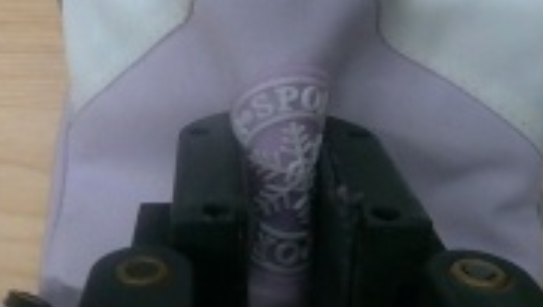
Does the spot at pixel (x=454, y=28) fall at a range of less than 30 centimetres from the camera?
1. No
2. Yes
2
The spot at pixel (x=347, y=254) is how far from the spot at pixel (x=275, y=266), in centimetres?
1.9 centimetres
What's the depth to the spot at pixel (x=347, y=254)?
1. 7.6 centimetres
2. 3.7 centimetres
1
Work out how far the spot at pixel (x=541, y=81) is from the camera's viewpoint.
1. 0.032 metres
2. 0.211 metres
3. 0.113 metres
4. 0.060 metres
3
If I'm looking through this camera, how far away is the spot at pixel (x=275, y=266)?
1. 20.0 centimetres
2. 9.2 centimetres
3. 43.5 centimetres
2
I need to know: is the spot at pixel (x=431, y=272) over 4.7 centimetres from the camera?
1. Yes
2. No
1
